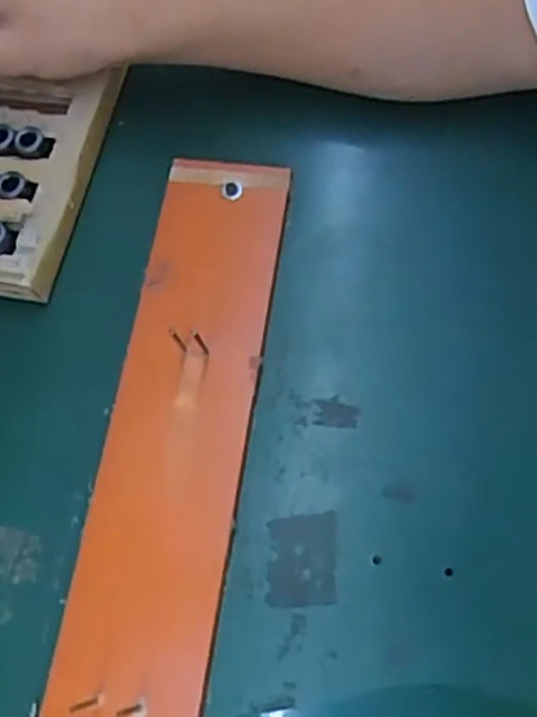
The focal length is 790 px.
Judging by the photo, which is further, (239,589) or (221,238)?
(221,238)

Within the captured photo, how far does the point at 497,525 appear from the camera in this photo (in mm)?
395

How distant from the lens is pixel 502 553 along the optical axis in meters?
0.39

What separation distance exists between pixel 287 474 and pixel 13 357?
169 millimetres

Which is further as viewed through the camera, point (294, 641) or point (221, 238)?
point (221, 238)

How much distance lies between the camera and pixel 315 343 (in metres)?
0.43

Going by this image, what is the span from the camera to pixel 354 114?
0.46m

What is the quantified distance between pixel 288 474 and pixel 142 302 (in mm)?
123

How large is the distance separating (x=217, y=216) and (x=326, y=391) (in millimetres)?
120

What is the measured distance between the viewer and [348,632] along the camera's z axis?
0.39 metres

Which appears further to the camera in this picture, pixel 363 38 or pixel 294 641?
pixel 363 38

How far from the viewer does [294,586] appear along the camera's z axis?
15.54 inches

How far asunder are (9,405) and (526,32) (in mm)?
351

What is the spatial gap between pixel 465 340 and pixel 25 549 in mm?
253

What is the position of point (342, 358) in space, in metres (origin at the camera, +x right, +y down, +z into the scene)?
(0.041, -0.001, 0.432)

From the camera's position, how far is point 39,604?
15.96 inches

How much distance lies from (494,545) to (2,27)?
38.0 centimetres

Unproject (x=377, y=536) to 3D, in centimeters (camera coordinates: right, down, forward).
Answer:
(5.5, 8.7, 40.1)

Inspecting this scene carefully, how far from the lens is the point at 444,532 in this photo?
0.40 m

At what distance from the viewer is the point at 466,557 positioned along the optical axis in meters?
0.39

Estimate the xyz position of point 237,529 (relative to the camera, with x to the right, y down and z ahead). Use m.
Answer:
(-0.015, 0.083, 0.403)
